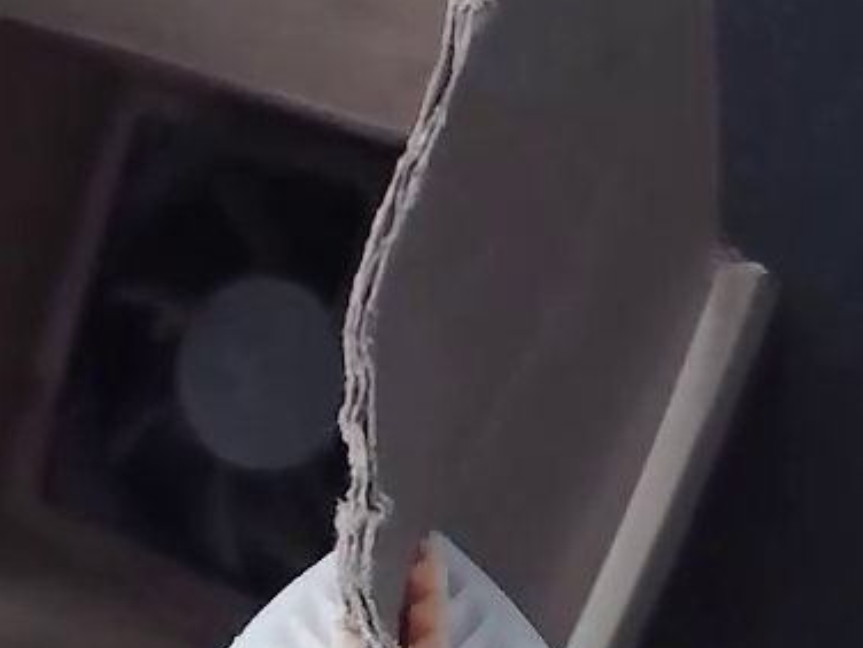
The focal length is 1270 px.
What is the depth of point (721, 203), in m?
0.262
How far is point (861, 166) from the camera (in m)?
0.251
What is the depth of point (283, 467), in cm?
28.6
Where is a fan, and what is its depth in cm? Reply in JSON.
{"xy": [249, 373], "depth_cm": 28.8}
